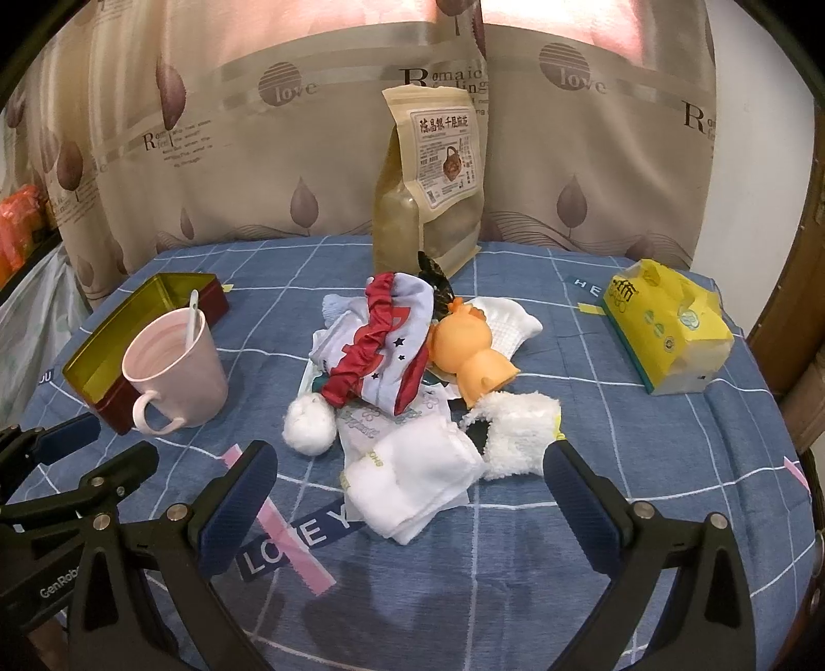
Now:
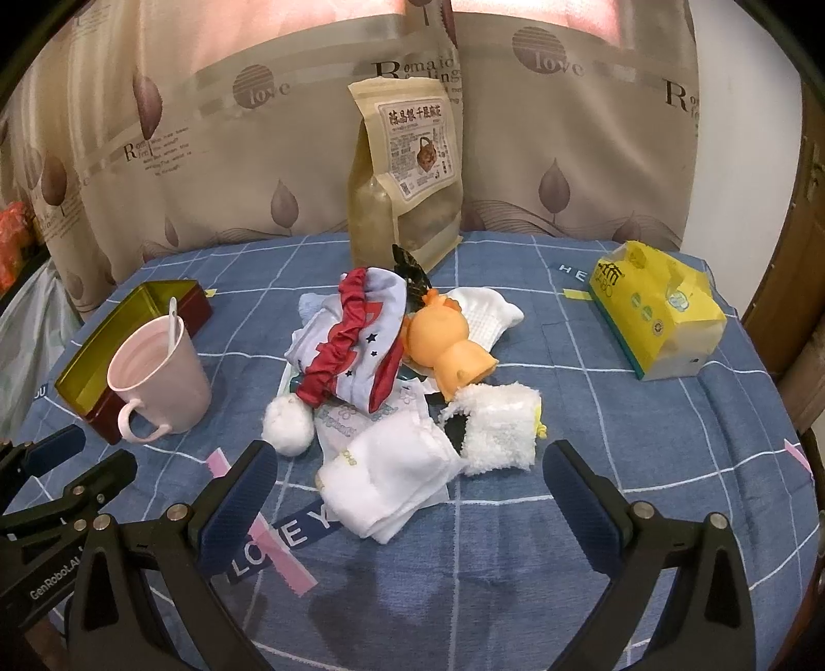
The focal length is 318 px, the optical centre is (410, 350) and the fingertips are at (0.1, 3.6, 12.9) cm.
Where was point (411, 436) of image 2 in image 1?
[440, 440]
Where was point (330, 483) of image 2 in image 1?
[357, 483]
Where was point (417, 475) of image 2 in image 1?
[444, 477]
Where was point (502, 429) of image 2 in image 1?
[524, 435]
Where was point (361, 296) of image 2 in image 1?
[388, 300]
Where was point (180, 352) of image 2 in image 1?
[200, 346]
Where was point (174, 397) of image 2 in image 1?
[192, 390]
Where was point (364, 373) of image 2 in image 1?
[391, 376]
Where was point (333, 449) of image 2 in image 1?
[356, 450]
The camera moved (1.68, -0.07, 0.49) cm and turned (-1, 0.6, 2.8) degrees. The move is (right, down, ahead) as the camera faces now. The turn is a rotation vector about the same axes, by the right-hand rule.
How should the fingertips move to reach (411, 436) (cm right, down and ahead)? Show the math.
In image 1: (440, 440)
Lens distortion: small
Without the rotation = (440, 440) rotated by (1, -0.6, -2.8) degrees = (441, 432)
Disparity in x = 441 - 411 = 30 px
Pixels from centre = 441 - 410 = 31 px
Depth = (focal length × move right - pixels from centre × move ahead) / disparity = (318 × 1.68 - 31 × 0.49) / 30 = (534.24 - 15.19) / 30 = 519.05 / 30 = 17.3 cm
Right of the camera = (x - centre x) × depth / focal length = (411 - 410) × 17.3 / 318 = 0.1 cm
Down from the camera = (y - centre y) × depth / focal length = (436 - 350) × 17.3 / 318 = 4.7 cm
Offset = (right, down, depth) - fingertips = (0.1, 4.7, 17.3) - (0.1, 3.6, 12.9) = (0.0, 1.1, 4.4) cm
Between the fingers? no
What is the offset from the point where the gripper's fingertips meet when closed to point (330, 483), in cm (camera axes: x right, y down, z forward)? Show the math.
In image 1: (357, 483)
Lens distortion: too large to triangulate
Depth by eye ≈ 16.7 cm
Right of the camera ≈ -4.6 cm
Down from the camera ≈ 7.6 cm
Offset = (right, down, depth) - fingertips = (-4.6, 7.6, 16.7) - (0.1, 3.6, 12.9) = (-4.7, 4.0, 3.8) cm
Between the fingers? no
